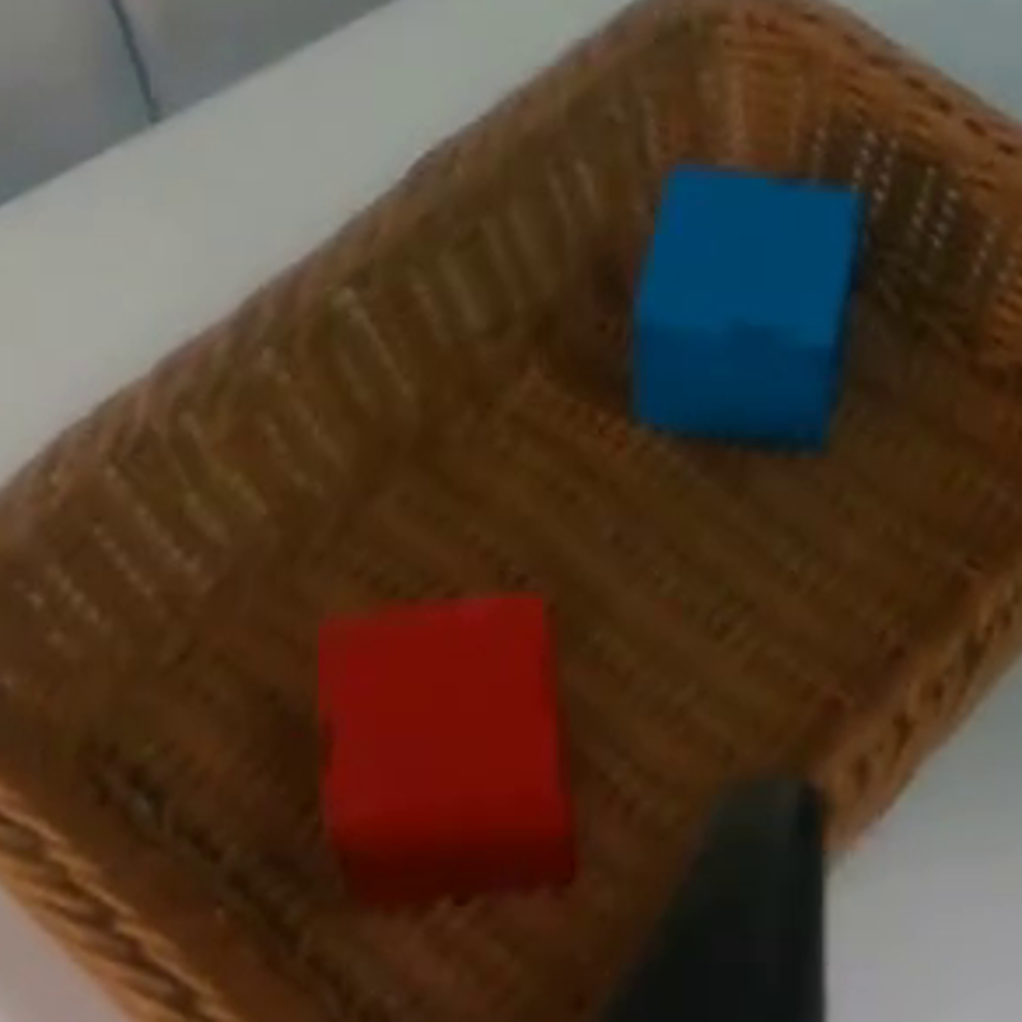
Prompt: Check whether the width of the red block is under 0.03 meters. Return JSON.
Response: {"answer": false}

